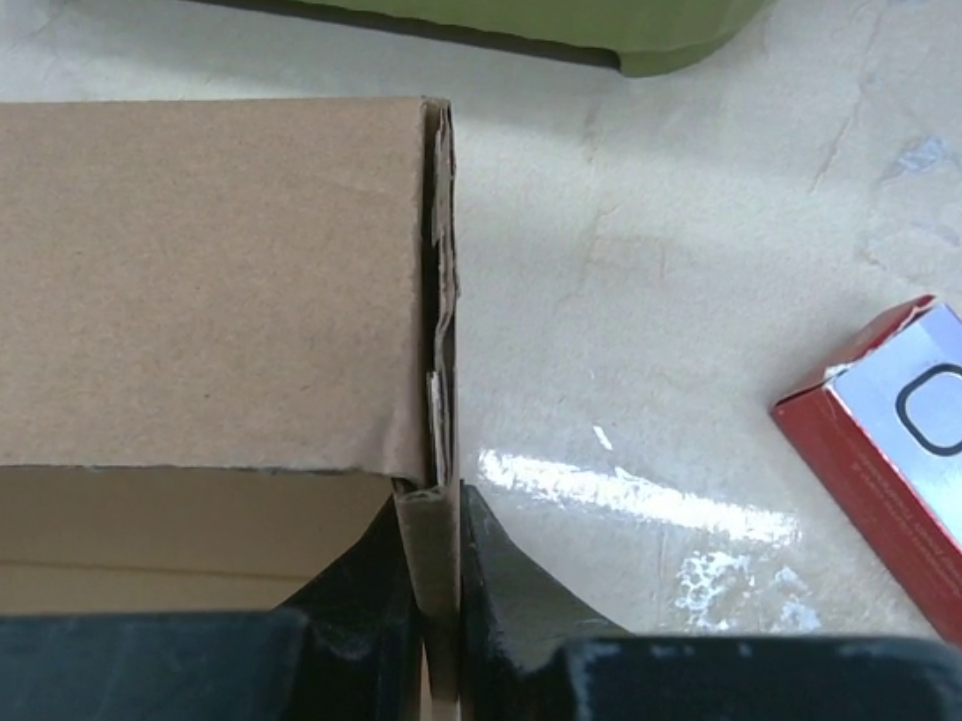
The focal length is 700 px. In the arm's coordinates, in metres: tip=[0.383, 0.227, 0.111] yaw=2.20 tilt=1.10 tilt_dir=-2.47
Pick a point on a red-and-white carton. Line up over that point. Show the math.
Red-and-white carton: at (908, 459)
Going straight down, the gripper lands at: (439, 499)
Error right in the image ≈ 0.131 m
Error up in the image ≈ 0.016 m
Image right, in the arm's axes = (cos(yaw), sin(yaw)) = (cos(2.20), sin(2.20)) = (-0.589, 0.808)
Image up, in the arm's axes = (-sin(yaw), cos(yaw)) = (-0.808, -0.589)
Move = error right × image right + error up × image up = 0.131 × (-0.589, 0.808) + 0.016 × (-0.808, -0.589) = (-0.090, 0.096) m
Goal = tip + move = (0.383, 0.227) + (-0.090, 0.096) = (0.293, 0.323) m
Length of the move = √((-0.090)² + 0.096²) = 0.132 m
Lined up already (within 0.02 m)? 0.132 ≥ 0.02, so no
